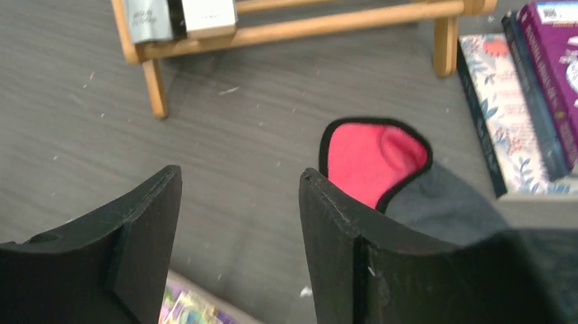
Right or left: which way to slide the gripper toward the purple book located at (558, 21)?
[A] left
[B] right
B
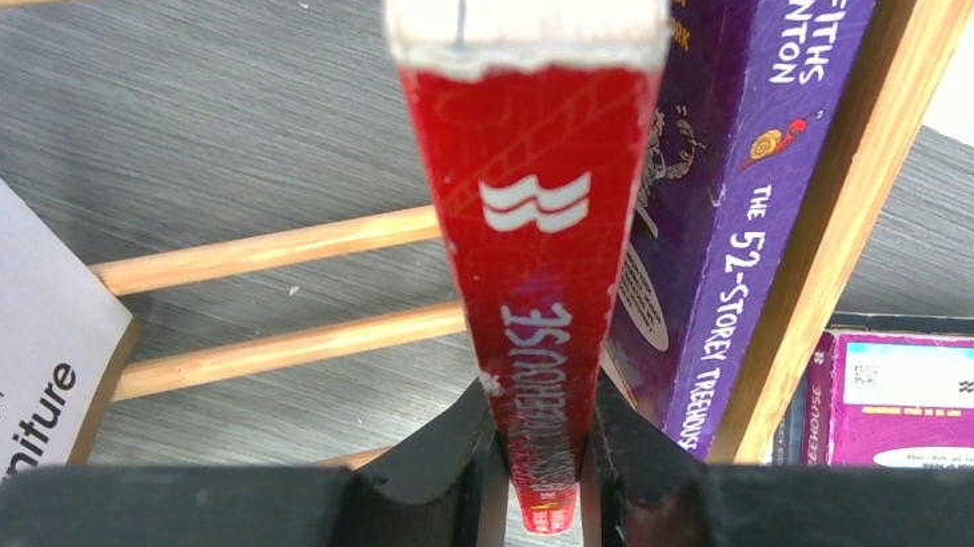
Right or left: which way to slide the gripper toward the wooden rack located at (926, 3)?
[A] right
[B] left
A
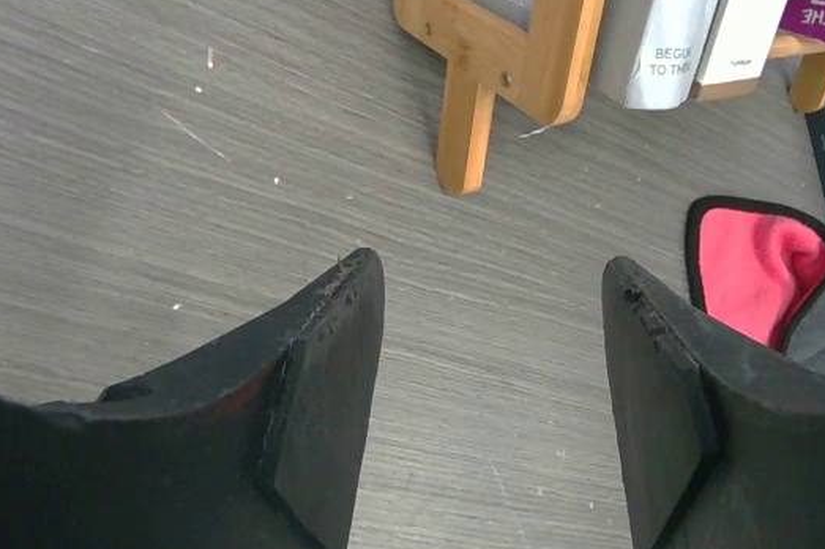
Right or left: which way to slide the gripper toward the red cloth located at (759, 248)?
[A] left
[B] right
B
